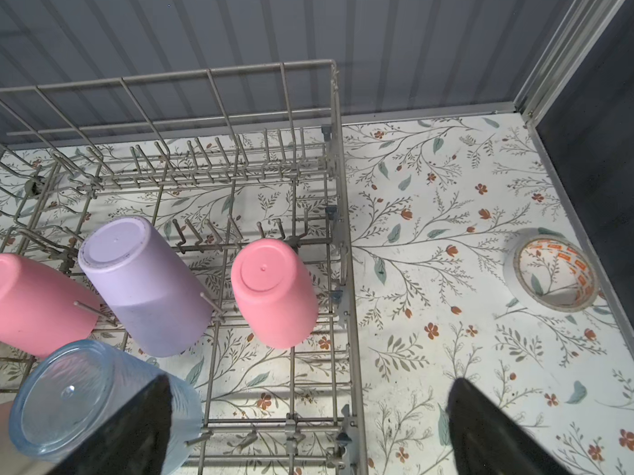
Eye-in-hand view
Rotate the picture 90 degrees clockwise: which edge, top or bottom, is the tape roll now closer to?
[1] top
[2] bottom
[2] bottom
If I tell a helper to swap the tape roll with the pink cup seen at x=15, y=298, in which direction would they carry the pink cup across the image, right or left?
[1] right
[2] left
[1] right
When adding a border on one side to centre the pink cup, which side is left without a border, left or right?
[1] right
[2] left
[1] right
